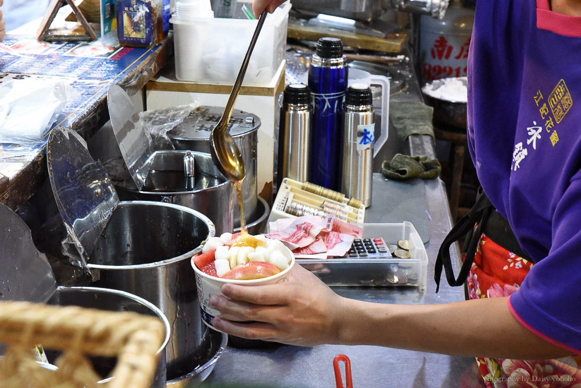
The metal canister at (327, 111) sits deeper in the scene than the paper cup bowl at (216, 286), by 0.6 m.
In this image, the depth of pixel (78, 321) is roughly 0.8 m.
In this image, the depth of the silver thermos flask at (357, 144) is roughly 1.7 m.
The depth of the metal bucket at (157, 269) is 1.1 m.
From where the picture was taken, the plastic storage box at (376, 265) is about 1.4 m away.
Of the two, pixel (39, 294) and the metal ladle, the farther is the metal ladle.
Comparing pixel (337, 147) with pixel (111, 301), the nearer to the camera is pixel (111, 301).
